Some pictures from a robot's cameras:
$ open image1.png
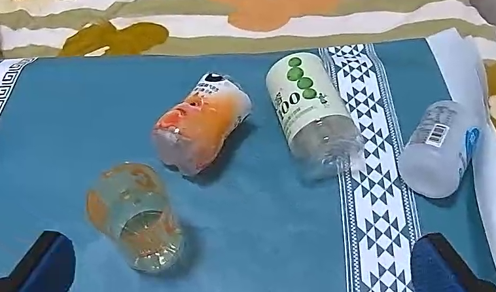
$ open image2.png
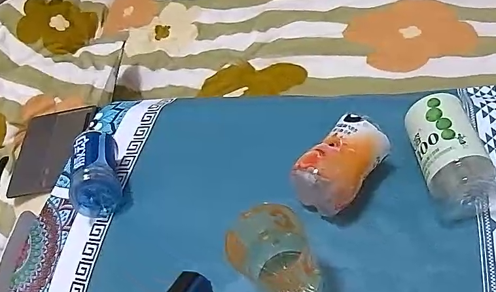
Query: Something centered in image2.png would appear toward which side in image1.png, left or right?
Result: left
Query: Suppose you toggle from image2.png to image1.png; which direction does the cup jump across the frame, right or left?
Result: left
